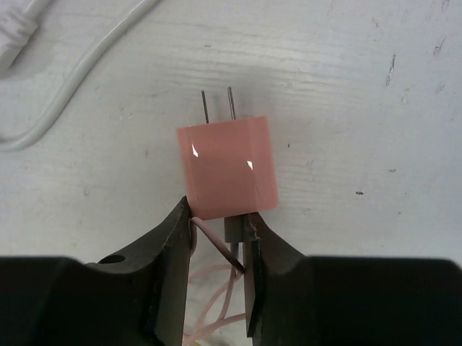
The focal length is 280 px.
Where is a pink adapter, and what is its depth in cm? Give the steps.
Pixel: (227, 155)
Opposite edges: (182, 159), (270, 145)
Span in the image = sqrt((270 - 182)**2 + (159 - 145)**2) = 89 px
Physical span ~ 3.9 cm
Depth = focal length * physical span / span in the image = 280 * 3.9 / 89 = 12.3 cm
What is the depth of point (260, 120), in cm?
12.1
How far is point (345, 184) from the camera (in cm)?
16.7
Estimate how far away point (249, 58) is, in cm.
14.9
